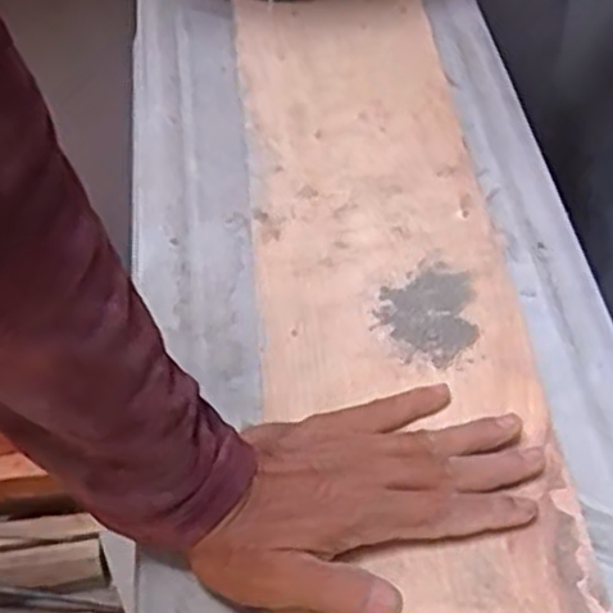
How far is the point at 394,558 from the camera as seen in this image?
41.2 centimetres

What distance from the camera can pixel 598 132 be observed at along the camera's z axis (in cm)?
92.9

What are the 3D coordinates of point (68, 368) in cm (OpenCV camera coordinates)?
(-9.1, 2.5, 35.5)

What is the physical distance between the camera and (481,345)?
1.621 feet

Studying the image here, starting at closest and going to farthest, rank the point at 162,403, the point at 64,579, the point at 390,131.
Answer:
the point at 162,403 < the point at 390,131 < the point at 64,579

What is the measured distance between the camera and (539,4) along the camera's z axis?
0.975 m

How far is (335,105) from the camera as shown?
25.53 inches

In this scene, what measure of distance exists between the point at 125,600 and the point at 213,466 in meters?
0.633

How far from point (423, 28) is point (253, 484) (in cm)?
42.1

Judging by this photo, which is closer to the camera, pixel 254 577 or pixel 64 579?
pixel 254 577

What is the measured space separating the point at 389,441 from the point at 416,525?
0.047 meters

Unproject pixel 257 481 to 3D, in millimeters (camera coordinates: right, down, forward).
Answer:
(-23, 82, 415)

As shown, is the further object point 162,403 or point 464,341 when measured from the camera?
point 464,341

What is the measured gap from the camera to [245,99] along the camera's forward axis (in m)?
0.658

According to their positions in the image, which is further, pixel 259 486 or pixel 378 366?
pixel 378 366

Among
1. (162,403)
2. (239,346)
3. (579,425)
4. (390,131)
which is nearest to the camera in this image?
(162,403)

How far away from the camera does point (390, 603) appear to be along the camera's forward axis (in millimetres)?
363

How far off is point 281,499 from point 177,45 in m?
0.436

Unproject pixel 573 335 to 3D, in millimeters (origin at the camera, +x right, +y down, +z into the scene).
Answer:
(155, 17, 506)

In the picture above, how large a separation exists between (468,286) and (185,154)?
9.21 inches

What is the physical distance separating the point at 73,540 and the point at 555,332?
673 mm

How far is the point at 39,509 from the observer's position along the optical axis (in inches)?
41.07

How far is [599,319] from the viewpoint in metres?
0.515
